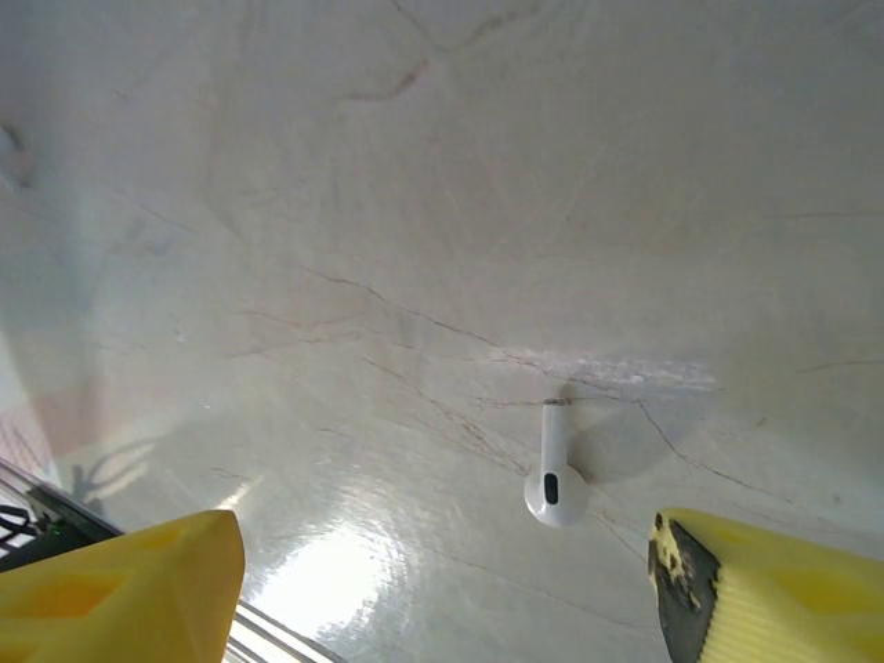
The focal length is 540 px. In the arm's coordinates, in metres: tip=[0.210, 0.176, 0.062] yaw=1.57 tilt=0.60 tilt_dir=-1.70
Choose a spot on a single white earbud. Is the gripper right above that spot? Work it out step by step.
Single white earbud: pixel (555, 481)
Spot straight below the gripper: (555, 418)
Offset right in the picture ≈ 0.004 m
Offset up in the picture ≈ -0.012 m
Picture right, in the arm's axes = (cos(yaw), sin(yaw)) = (cos(1.57), sin(1.57)) = (0.001, 1.000)
Picture up, in the arm's axes = (-sin(yaw), cos(yaw)) = (-1.000, 0.001)
Move = offset right · picture right + offset up · picture up = 0.004 · (0.001, 1.000) + (-0.012) · (-1.000, 0.001) = (0.012, 0.004) m
New position = tip + move = (0.210, 0.176) + (0.012, 0.004) = (0.222, 0.180) m
Distance to move = √(0.012² + 0.004²) = 0.013 m
Lined up (within 0.02 m)? 0.013 < 0.02, so yes
